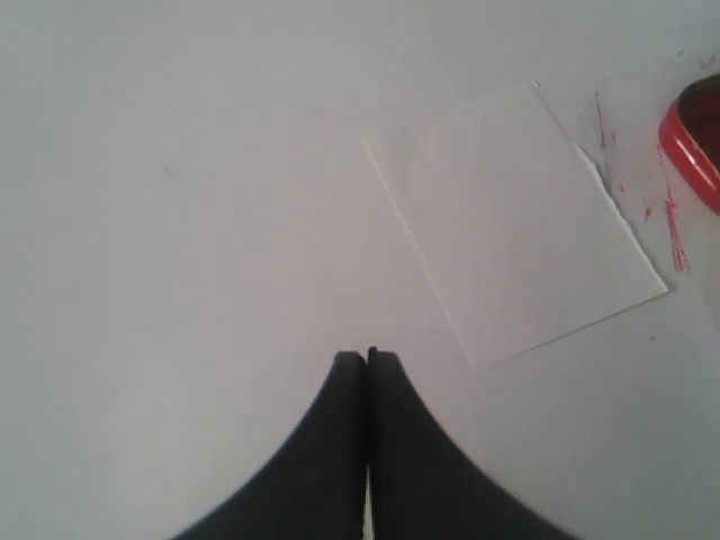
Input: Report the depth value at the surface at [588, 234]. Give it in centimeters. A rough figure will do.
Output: About 28 cm from the camera.
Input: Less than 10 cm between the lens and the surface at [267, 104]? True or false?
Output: False.
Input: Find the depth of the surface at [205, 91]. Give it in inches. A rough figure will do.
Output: Roughly 13 in from the viewpoint.
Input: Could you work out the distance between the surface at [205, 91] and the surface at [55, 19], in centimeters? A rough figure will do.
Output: That's roughly 11 cm.
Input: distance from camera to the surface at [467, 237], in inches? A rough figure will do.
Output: About 11 in from the camera.
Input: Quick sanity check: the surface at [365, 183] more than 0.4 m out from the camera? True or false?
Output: False.
